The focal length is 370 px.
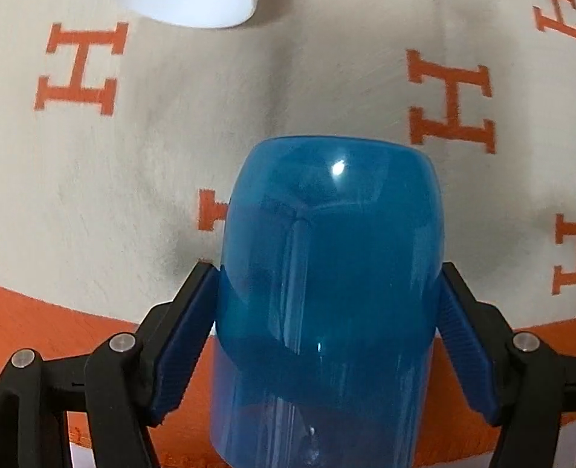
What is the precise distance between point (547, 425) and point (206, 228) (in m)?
0.138

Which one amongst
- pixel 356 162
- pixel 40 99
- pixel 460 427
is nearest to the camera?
pixel 356 162

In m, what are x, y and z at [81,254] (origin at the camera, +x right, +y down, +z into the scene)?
(-0.095, 0.013, 0.153)

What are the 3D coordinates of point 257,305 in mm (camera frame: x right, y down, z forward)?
(-9, 20, 103)

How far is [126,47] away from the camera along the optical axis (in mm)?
146

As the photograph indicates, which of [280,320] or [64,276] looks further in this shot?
[64,276]

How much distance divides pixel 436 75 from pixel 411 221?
9.6 cm

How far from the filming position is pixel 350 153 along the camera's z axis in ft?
0.330

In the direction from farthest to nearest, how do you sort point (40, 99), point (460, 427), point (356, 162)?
point (460, 427) > point (40, 99) > point (356, 162)

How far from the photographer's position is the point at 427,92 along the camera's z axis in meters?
0.156

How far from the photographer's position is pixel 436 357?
16.6 centimetres

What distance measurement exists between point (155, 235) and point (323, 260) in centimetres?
8.7

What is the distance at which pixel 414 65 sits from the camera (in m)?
0.154

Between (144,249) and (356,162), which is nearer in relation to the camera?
(356,162)

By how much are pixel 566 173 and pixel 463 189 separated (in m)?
0.073

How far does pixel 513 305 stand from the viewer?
0.166 meters

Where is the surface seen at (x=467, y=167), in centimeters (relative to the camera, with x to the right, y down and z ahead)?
(8.5, -3.0, 15.9)

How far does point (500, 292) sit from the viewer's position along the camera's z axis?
0.542 feet

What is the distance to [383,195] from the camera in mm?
100

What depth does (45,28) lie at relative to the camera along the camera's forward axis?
14.2 centimetres

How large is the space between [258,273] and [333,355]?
3.0 centimetres

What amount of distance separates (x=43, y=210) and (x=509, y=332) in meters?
0.189

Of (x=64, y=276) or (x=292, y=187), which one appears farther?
(x=64, y=276)
